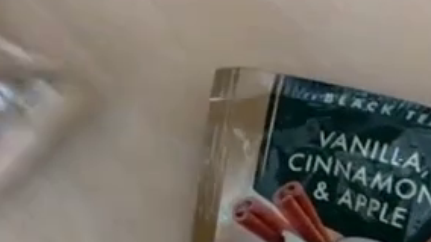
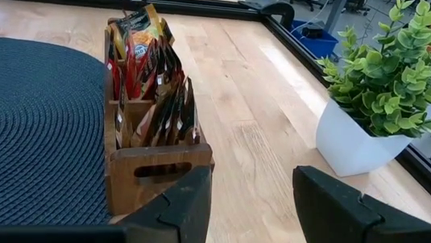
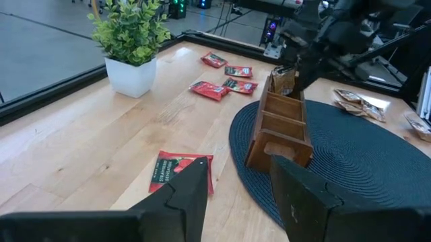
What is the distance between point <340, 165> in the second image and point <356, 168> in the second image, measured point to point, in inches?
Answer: about 0.6 in
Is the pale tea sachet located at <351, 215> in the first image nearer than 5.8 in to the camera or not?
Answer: yes
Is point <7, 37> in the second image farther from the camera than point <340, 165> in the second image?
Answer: yes
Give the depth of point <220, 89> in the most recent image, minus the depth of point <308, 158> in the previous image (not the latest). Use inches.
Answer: 7.2 in
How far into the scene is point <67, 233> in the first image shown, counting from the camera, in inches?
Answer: about 3.7 in
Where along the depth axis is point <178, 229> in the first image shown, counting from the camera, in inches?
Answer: about 3.7 in
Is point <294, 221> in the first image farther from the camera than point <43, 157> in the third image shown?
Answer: no
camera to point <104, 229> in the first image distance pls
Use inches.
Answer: about 3.6 in
